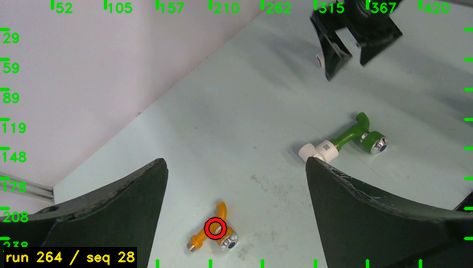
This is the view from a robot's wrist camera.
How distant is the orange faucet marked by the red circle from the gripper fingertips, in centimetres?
36.0 cm in a straight line.
